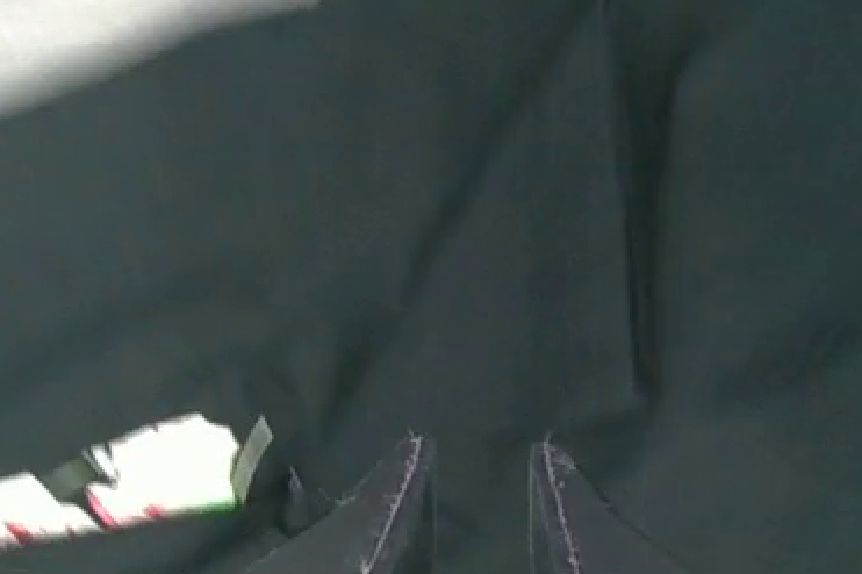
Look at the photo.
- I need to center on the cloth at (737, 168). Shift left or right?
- Right.
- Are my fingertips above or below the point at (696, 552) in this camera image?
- Above.
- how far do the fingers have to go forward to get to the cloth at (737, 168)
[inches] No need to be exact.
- 4 in.
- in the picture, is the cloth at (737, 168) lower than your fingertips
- No.
